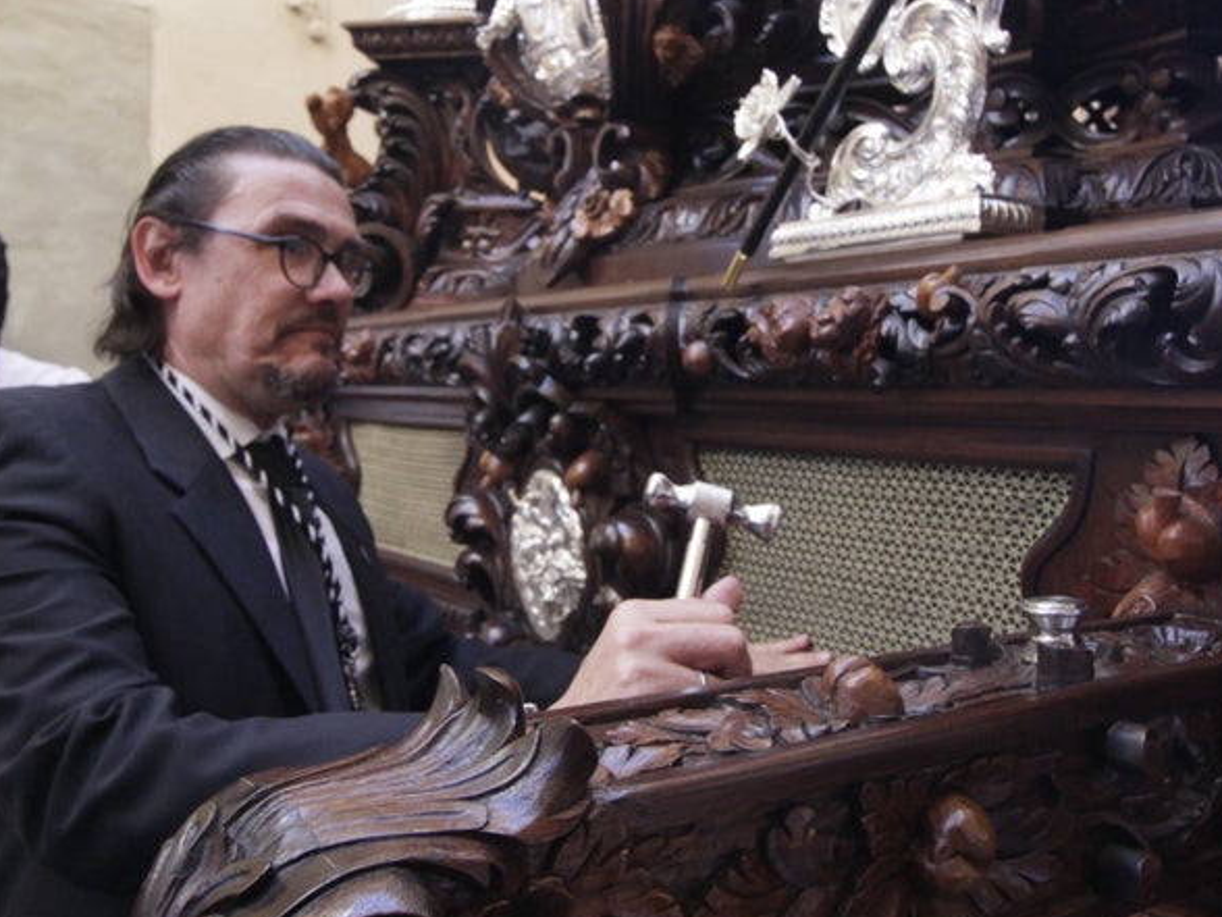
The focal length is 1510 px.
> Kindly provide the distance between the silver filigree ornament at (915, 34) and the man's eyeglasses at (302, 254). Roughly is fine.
2 feet
